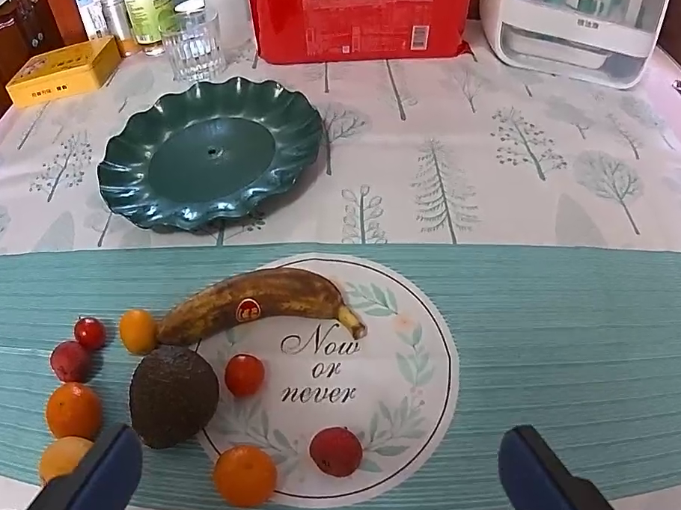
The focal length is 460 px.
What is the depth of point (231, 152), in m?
0.460
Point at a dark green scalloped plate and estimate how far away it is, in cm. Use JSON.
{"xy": [211, 149], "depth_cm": 46.6}
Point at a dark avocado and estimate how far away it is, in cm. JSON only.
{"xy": [173, 386], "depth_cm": 27.3}
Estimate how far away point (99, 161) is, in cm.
48.6
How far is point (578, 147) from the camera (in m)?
0.454
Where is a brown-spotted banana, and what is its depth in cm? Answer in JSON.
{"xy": [278, 292], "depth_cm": 33.7}
